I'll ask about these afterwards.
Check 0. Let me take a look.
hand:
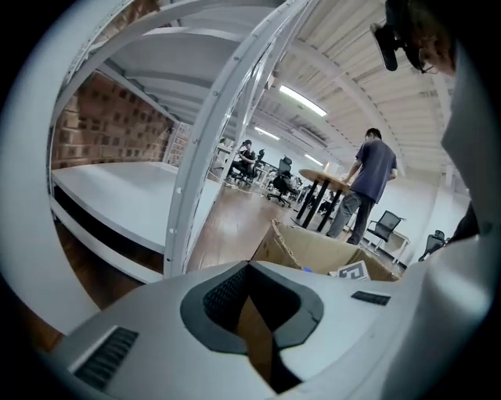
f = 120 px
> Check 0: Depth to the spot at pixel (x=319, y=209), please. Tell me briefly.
Depth: 14.9 ft.
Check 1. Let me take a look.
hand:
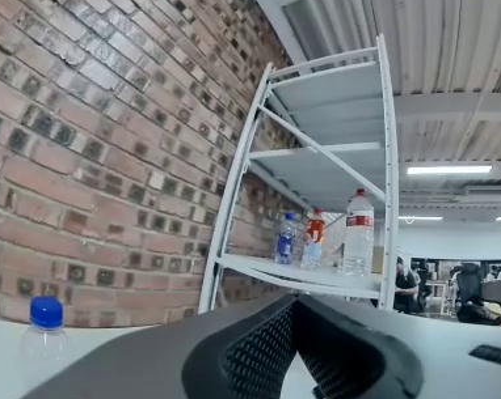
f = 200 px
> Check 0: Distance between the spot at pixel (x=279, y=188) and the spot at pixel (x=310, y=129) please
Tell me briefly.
Best guess: 9.1 ft.
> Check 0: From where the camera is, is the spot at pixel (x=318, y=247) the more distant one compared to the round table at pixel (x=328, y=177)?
no
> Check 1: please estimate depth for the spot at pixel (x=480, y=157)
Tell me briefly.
6.4 ft or so.
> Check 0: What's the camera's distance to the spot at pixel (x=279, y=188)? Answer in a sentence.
The spot at pixel (x=279, y=188) sits about 8.7 ft away.
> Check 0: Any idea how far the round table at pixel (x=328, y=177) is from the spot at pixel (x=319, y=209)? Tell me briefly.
Around 12.9 ft.
